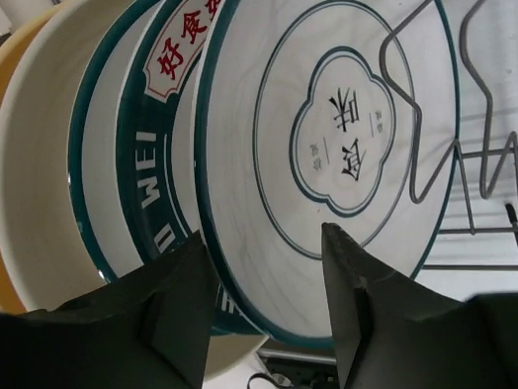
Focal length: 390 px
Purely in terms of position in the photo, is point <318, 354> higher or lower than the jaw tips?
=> Lower.
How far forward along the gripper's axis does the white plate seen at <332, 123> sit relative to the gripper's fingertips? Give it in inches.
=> 1.8 in.
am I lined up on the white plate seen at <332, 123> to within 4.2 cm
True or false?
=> True.
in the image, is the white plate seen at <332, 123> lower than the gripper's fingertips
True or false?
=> False.
